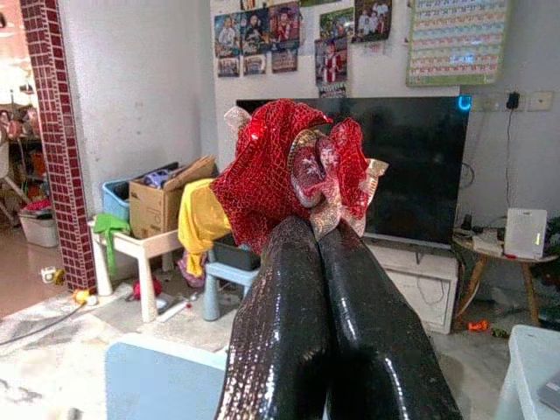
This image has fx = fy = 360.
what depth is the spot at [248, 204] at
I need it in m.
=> The camera sees the spot at [248, 204] at a depth of 0.103 m.
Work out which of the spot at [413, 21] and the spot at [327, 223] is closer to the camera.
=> In the comparison between the spot at [413, 21] and the spot at [327, 223], the closer to the camera is the spot at [327, 223].
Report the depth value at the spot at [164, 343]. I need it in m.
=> Looking through the camera, the spot at [164, 343] is about 0.459 m away.
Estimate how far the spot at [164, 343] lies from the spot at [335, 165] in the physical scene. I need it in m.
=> The Euclidean distance from the spot at [335, 165] to the spot at [164, 343] measures 0.441 m.
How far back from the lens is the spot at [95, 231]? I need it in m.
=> The spot at [95, 231] sits 1.591 m from the camera.
